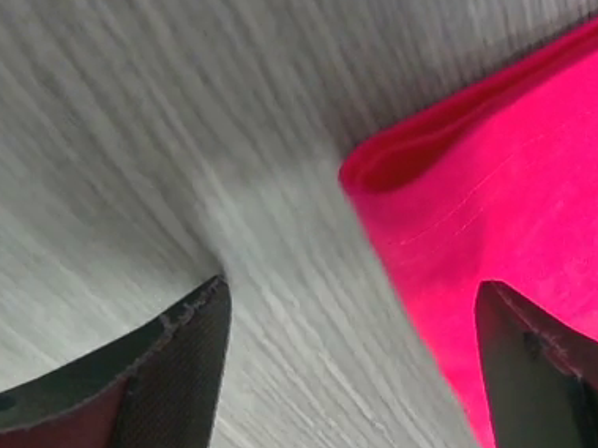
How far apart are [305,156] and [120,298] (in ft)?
0.18

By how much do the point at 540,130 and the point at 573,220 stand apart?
0.04 metres

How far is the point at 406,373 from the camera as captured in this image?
188 millimetres

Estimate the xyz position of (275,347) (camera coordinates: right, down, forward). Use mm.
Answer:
(-6, 33, 169)

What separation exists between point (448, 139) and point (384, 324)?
6.0 centimetres

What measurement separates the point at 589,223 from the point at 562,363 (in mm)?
92

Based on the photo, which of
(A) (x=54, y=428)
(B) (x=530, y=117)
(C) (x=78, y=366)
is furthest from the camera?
(B) (x=530, y=117)

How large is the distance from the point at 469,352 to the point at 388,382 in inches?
1.03

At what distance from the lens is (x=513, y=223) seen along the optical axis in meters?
0.16

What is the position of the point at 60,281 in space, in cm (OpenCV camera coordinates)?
(-5.2, 1.3, 14.3)

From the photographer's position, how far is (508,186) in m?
0.15

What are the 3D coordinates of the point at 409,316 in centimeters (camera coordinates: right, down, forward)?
(3.1, 2.6, 17.2)

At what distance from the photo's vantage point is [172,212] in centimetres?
13.9

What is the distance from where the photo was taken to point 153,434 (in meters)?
0.10

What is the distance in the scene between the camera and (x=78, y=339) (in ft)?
0.50

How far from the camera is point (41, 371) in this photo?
15.6 centimetres

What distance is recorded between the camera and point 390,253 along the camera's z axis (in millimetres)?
154

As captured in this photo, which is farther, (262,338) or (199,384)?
(262,338)

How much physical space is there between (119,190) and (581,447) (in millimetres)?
100

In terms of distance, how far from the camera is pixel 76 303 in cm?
14.7

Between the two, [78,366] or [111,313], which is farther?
[111,313]

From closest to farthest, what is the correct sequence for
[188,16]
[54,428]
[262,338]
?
1. [54,428]
2. [188,16]
3. [262,338]

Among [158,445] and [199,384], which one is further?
[199,384]
